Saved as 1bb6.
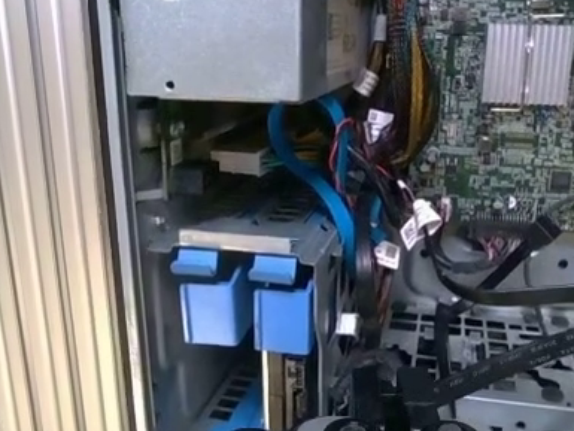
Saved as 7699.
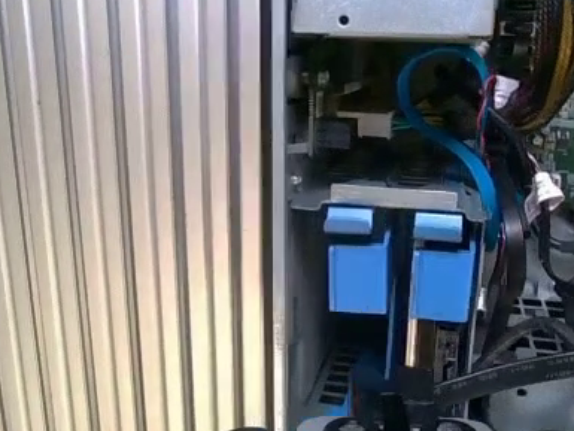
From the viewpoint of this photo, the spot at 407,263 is 9 in away.
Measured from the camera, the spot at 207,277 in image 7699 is 16 in away.
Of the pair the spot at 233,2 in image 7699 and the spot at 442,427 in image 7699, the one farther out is the spot at 233,2 in image 7699.
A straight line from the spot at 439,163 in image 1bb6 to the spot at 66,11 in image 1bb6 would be 10 in long.
